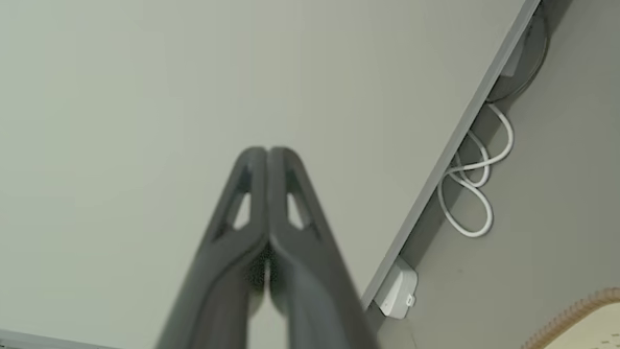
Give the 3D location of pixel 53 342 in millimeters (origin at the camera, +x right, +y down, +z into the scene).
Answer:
(-446, 292, 874)

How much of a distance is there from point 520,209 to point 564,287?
129 millimetres

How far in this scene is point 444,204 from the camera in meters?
0.903

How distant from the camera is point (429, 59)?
27.81 inches

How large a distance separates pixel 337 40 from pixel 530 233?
1.194 feet

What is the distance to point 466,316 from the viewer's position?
798 mm

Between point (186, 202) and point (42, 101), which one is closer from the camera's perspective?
point (42, 101)

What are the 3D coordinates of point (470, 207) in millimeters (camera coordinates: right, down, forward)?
(253, 51, 841)

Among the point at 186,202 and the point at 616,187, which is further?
the point at 186,202

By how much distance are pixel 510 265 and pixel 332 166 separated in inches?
11.10

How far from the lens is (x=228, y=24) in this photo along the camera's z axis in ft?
2.071

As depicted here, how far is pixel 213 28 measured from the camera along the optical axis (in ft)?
2.071

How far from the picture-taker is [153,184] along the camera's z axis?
2.434ft

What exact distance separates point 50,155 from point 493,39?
0.634 meters

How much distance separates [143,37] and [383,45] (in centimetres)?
31.5

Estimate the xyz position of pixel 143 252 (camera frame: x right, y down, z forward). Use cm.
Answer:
(-26.6, 12.4, 80.7)

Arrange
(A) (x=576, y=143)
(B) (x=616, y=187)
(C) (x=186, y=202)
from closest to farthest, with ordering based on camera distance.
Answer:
(B) (x=616, y=187), (A) (x=576, y=143), (C) (x=186, y=202)

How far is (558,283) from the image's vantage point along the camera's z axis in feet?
2.135

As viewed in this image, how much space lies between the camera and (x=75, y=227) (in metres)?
0.759

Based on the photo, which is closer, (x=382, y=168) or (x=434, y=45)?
(x=434, y=45)

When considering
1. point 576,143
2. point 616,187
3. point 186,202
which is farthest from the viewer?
point 186,202

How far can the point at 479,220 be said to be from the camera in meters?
0.814

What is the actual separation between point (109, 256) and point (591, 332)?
2.153 feet
